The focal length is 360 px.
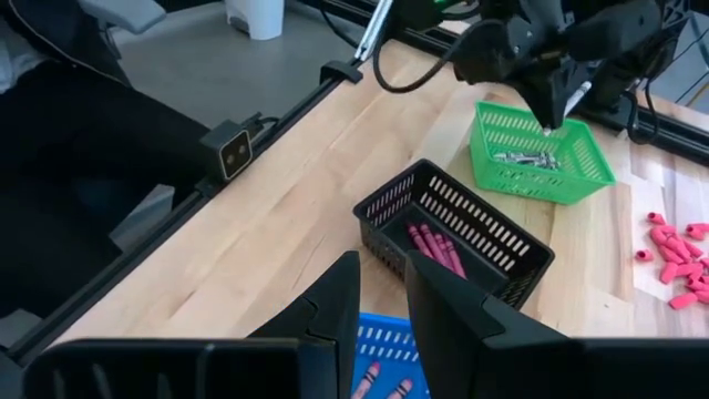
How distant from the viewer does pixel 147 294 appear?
0.945ft

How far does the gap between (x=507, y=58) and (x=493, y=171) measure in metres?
0.140

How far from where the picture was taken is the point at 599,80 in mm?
549

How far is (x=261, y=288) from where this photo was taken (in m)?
0.309

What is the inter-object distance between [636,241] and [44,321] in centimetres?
59.0

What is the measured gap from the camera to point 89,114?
19.86 inches

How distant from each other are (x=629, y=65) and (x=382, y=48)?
373 millimetres

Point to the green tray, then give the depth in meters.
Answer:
(543,155), 0.485 meters

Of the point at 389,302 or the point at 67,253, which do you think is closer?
the point at 389,302

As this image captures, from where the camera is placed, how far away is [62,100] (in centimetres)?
49.7

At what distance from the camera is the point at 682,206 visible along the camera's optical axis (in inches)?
18.80

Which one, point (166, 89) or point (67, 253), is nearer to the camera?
point (67, 253)

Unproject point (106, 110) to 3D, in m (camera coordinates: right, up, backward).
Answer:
(-0.359, 0.134, -0.515)

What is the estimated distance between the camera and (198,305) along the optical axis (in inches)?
11.40

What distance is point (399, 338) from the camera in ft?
0.852

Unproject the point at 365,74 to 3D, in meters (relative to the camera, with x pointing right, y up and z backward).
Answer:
(0.017, 0.201, -0.561)

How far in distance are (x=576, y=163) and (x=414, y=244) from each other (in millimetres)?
255

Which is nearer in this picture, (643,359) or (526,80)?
(643,359)
